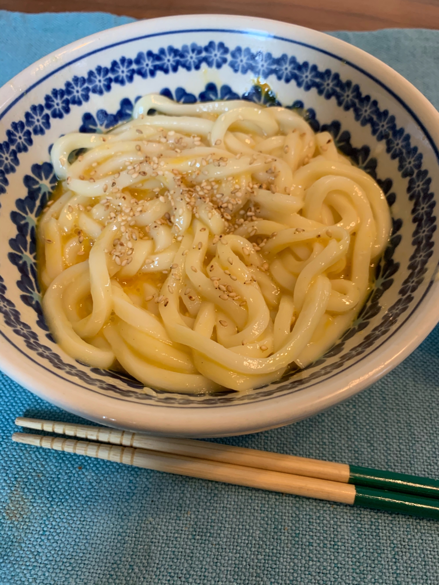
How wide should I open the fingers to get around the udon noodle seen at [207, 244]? About 5.5 inches.
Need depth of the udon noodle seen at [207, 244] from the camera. Maybe 7.6 inches.
